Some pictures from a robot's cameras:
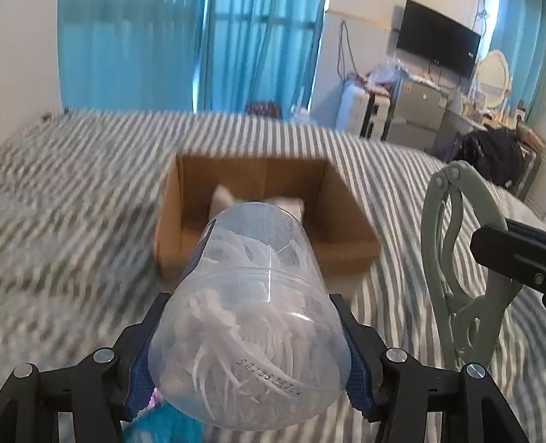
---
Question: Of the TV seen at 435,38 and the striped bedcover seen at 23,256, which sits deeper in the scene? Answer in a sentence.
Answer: The TV sits farther back.

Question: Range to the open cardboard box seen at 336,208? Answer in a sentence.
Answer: The open cardboard box seen at 336,208 sits about 36.7 centimetres away.

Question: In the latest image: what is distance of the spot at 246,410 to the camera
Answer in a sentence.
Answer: It's 7.7 centimetres away.

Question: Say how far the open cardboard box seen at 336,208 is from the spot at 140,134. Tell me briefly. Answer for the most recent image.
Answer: Looks like 46.2 centimetres.

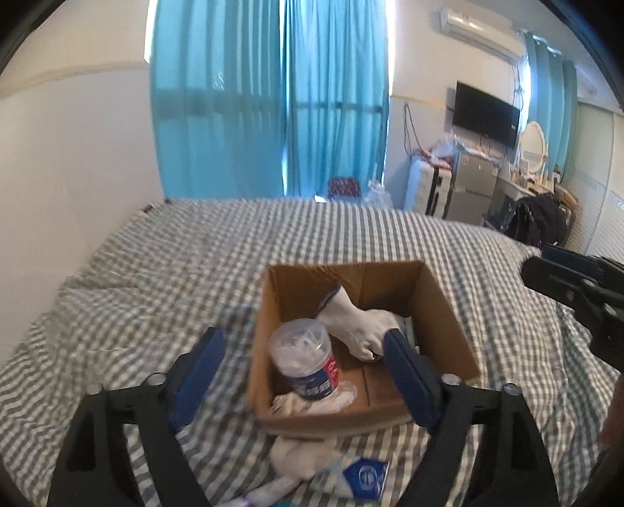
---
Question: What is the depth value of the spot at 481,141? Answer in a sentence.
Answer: The depth is 146.4 centimetres.

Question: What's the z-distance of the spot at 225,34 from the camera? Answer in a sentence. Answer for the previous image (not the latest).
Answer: The camera is 187.2 centimetres from the spot at 225,34.

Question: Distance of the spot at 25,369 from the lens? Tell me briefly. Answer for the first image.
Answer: Maybe 5.3 centimetres.

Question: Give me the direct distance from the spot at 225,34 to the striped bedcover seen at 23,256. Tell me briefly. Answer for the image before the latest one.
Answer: Just about 217.5 centimetres.

